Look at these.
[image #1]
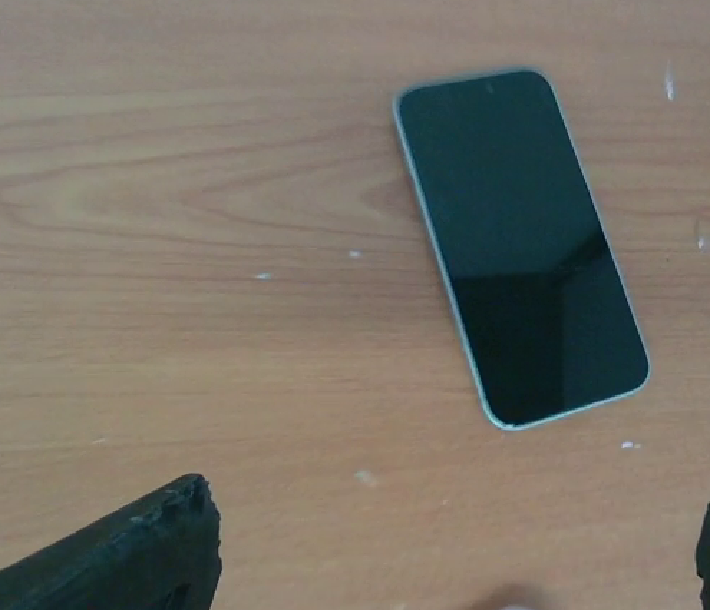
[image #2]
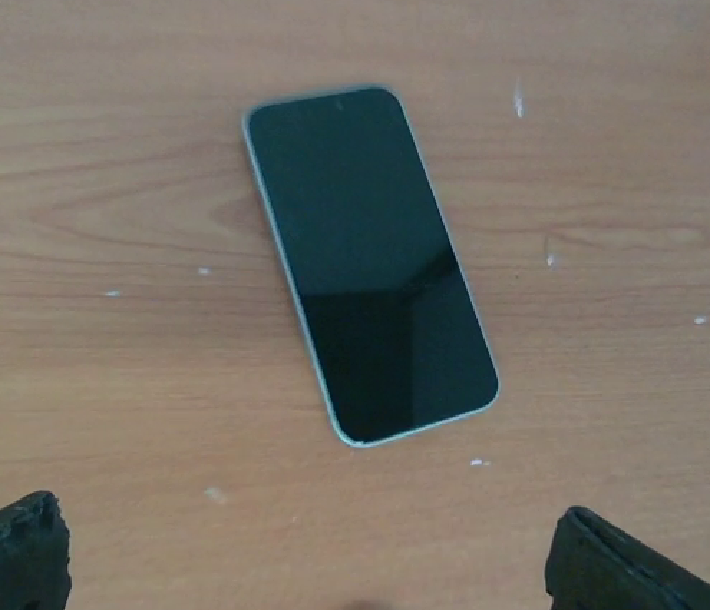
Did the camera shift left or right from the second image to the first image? left
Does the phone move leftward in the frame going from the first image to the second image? yes
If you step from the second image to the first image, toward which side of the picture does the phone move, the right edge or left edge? right edge
